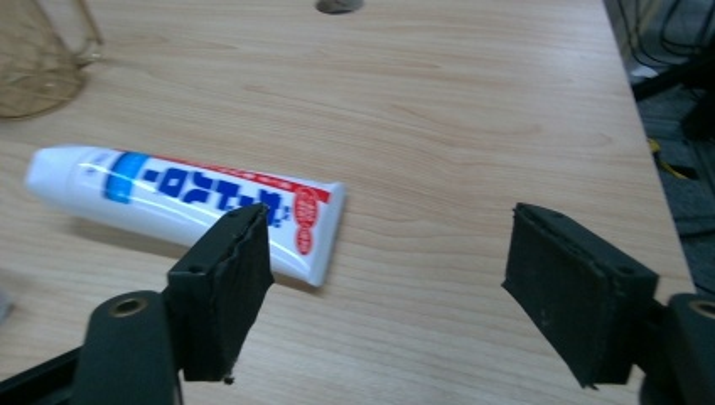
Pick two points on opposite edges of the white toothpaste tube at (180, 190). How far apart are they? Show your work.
Actual size ≈ 15.4 cm
Endpoints: (41, 150), (334, 236)
Size in the image = √((334 - 41)² + (236 - 150)²) = 305 px
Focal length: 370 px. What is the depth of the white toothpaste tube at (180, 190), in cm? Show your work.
Depth = focal length × actual size / size in the image = 370 × 15.4 / 305 = 18.7 cm
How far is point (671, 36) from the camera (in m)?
1.313
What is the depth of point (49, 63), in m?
0.265
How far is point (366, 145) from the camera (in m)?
0.233
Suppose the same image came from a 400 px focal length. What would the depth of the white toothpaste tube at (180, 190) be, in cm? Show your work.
Depth = focal length × actual size / size in the image = 400 × 15.4 / 305 = 20.2 cm
